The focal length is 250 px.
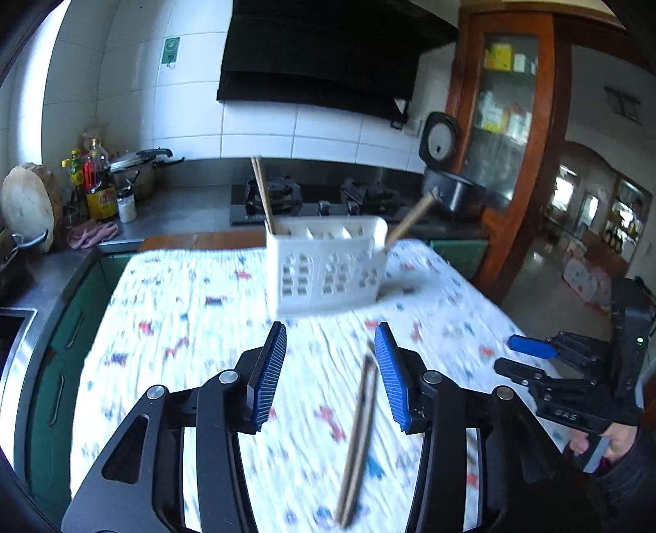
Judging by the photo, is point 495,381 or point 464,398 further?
point 495,381

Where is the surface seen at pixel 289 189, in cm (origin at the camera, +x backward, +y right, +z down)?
(-89.3, -15.3, -27.7)

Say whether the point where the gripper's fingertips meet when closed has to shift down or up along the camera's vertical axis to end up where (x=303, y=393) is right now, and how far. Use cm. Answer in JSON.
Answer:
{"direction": "down", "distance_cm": 12.4}

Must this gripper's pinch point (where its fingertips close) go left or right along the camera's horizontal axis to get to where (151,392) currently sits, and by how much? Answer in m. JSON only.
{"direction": "left", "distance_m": 0.061}

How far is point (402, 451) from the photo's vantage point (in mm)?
225

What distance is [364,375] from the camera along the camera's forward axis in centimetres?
31.7

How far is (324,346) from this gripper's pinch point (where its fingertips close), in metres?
0.240

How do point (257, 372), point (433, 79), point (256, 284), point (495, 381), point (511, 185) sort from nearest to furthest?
point (257, 372) < point (495, 381) < point (256, 284) < point (511, 185) < point (433, 79)

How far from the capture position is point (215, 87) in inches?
31.32

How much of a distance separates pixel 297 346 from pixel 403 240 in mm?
486

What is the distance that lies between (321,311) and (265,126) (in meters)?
0.935

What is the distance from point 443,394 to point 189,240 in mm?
641

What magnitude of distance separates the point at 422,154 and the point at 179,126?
114.6 centimetres

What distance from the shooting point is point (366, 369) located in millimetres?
327

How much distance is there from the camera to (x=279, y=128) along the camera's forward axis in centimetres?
100.4

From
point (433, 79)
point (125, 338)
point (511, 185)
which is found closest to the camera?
point (125, 338)

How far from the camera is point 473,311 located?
1.536 ft

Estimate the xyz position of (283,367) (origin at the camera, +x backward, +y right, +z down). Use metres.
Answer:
(-0.313, -0.062, 0.136)

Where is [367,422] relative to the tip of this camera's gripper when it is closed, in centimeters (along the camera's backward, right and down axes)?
(-12.5, 4.3, 15.1)

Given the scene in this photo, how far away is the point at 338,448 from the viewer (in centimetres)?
22.5

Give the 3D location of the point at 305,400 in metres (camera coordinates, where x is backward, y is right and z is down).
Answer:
(-0.275, -0.031, 0.164)

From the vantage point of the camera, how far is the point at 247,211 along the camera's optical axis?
30.75 inches

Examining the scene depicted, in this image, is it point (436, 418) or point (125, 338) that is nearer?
point (436, 418)

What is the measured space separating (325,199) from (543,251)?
4380mm

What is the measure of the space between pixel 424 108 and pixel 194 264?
53.53 inches

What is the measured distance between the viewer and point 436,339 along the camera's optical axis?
0.391m

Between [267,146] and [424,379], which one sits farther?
[267,146]
